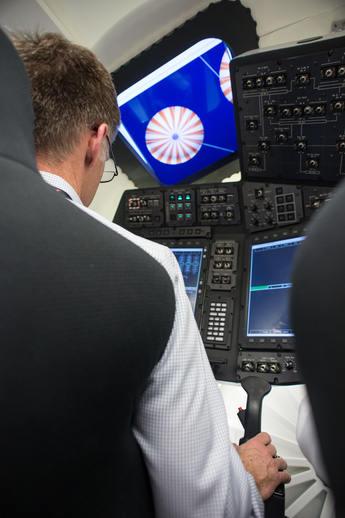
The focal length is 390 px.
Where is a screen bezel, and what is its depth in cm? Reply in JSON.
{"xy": [246, 287], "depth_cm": 94.6}
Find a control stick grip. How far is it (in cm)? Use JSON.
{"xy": [254, 405], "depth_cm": 75.8}
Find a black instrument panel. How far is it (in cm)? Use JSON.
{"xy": [233, 265], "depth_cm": 99.5}
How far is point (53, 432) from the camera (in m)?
0.383
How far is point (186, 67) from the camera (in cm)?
113.3
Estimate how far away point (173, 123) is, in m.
1.264
